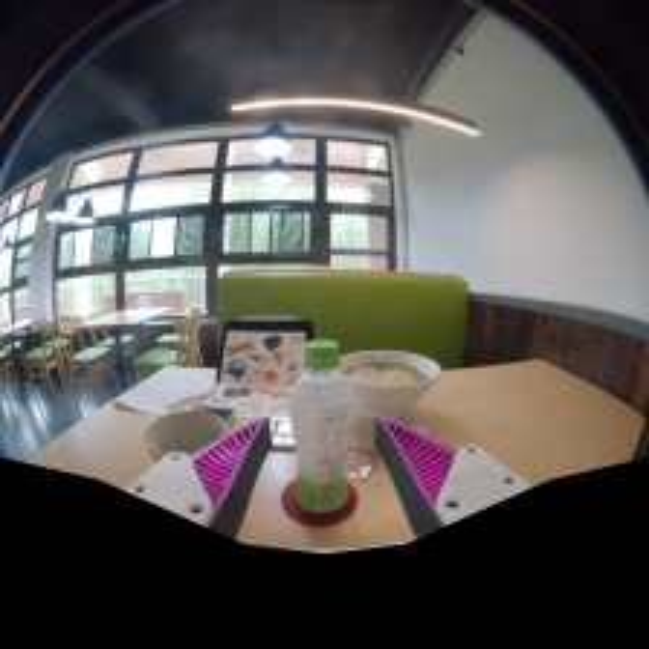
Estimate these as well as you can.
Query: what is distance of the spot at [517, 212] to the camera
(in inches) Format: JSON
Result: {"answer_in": 38.4}
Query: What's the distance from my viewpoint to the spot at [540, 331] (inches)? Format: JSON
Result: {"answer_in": 27.2}
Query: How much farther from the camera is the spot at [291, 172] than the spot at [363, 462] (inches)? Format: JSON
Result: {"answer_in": 96.4}
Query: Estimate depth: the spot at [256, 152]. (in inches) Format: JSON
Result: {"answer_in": 103.2}
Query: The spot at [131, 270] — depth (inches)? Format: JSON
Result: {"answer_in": 101.0}
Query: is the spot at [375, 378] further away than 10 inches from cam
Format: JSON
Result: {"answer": true}
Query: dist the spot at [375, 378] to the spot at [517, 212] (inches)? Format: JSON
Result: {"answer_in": 51.1}
